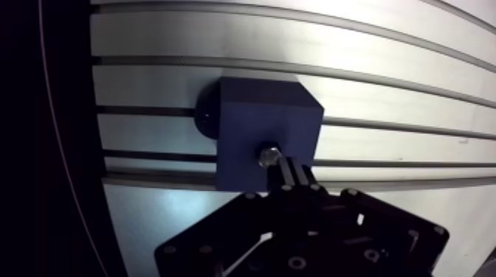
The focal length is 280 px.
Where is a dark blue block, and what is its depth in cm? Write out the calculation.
Pixel: (271, 110)
Endpoints: (219, 133), (317, 138)
Size in the image = √((317 - 219)² + (138 - 133)²) = 98 px
Real size ≈ 7.3 cm
Distance from the camera = focal length × real size / size in the image = 280 × 7.3 / 98 = 20.9 cm
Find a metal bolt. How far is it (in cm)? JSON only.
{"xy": [169, 249], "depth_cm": 9.4}
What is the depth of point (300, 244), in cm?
9.1
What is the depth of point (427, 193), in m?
0.323
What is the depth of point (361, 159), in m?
0.303
